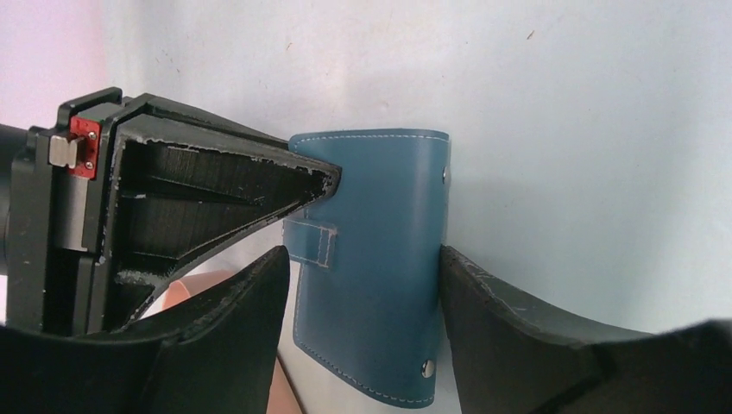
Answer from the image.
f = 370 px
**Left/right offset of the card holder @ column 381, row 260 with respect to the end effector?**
0.7 centimeters to the right

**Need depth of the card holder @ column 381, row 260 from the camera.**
14.7 centimeters

